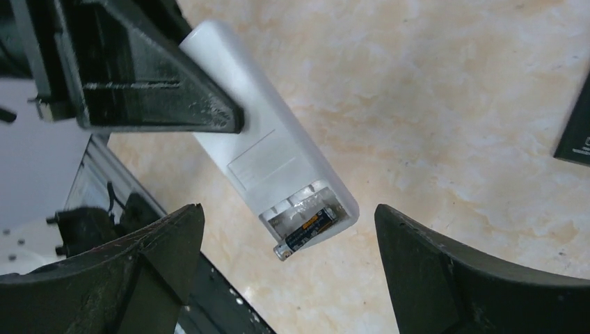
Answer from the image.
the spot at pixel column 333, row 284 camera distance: 13.6 in
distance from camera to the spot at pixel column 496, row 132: 10.8 in
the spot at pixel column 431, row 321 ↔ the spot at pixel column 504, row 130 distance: 9.8 in
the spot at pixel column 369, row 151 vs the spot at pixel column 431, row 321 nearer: The spot at pixel column 431, row 321
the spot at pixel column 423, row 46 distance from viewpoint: 12.3 in
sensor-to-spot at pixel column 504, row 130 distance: 10.7 in
